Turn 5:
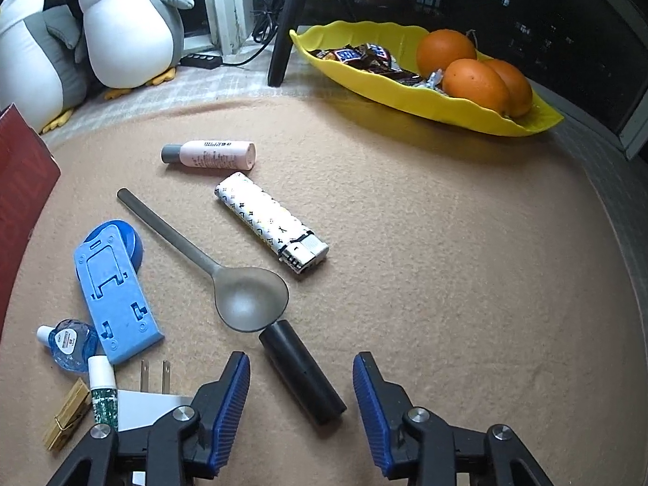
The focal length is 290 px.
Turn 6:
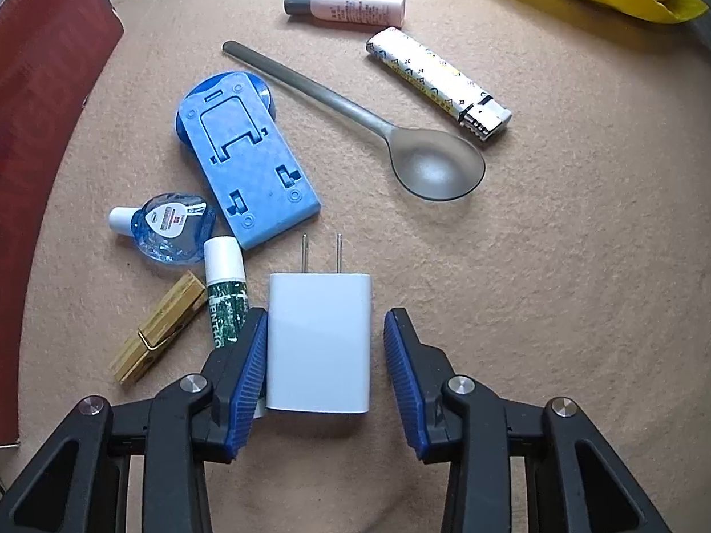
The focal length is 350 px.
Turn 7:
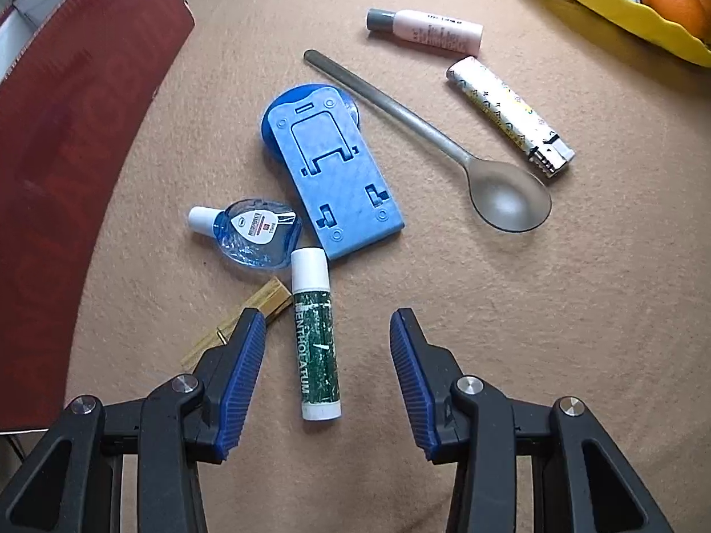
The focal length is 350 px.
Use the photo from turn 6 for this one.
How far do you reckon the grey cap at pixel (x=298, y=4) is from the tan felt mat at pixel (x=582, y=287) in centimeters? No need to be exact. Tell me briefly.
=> 21 cm
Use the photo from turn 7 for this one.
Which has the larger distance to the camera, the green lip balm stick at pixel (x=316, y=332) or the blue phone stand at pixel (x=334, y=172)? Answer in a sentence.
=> The blue phone stand is farther.
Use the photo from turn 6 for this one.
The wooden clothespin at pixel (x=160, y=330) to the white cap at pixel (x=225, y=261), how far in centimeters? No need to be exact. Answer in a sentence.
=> It comes to 4 cm.
